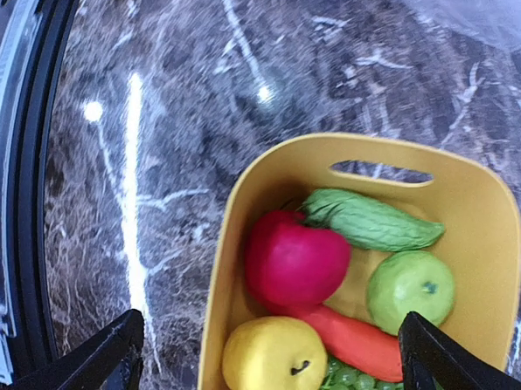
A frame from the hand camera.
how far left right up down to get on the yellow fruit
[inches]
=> 0.0 inches left, 3.5 inches down
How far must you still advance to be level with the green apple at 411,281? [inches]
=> Approx. 3.4 inches
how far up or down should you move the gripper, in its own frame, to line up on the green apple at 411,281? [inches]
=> 2.7 inches down
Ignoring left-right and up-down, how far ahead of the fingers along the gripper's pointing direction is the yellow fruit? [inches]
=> Approx. 1.9 inches
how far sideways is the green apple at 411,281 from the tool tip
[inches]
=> 4.1 inches right
